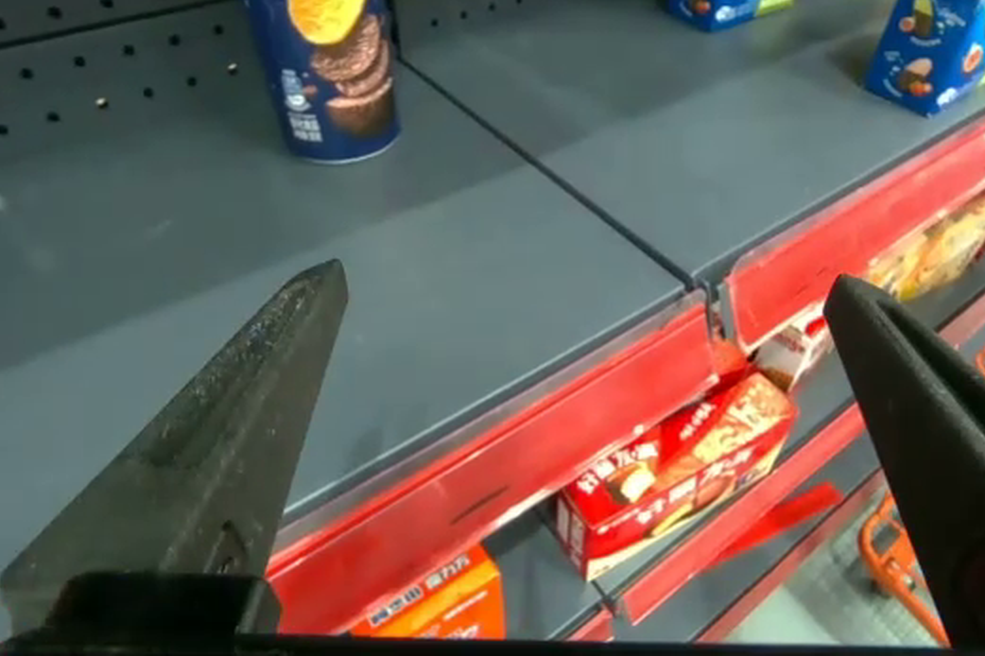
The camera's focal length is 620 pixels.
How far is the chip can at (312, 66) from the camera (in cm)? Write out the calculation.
Actual size ~ 5.8 cm
Endpoints: (265, 71), (391, 59)
Size in the image = sqrt((391 - 265)**2 + (71 - 59)**2) = 127 px
Depth = focal length * actual size / size in the image = 620 * 5.8 / 127 = 28.3 cm
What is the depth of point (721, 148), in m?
0.33
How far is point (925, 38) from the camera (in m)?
0.36
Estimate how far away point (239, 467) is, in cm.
8.2
